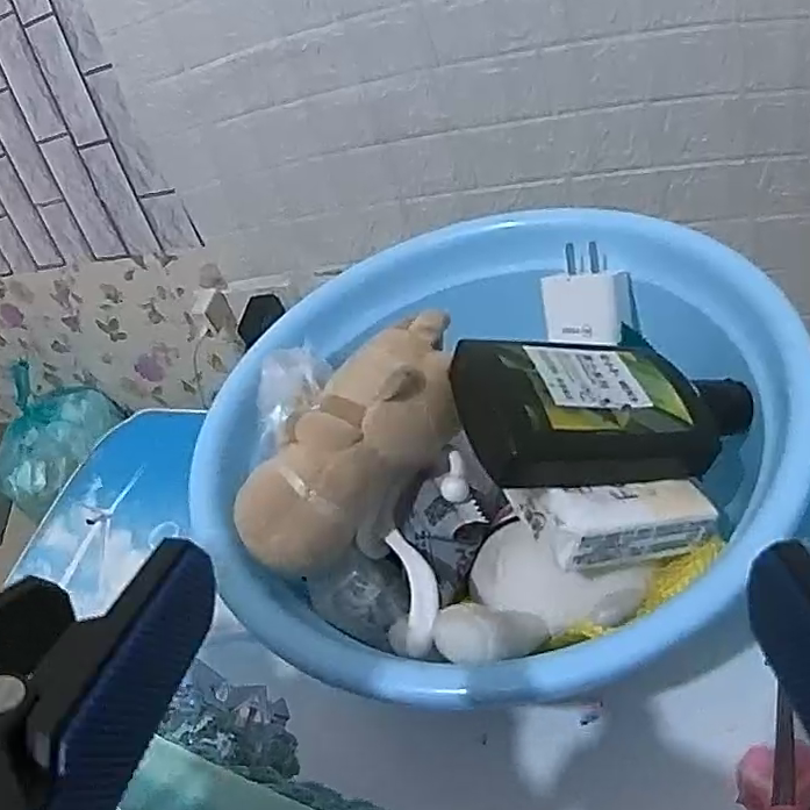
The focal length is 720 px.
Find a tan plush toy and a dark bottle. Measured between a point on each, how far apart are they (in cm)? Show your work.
Tan plush toy: at (381, 423), depth: about 25.2 cm
Dark bottle: at (549, 413), depth: about 23.0 cm
Difference across the image: about 5.8 cm
Depth difference = 25.2 - 23.0 = 2.2 cm
Distance = sqrt(difference across the image^2 + depth difference^2) = sqrt(5.8^2 + 2.2^2) = 6.2 cm
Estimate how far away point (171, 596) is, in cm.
9.4
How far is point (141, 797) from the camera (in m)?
0.257
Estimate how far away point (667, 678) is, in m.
0.260
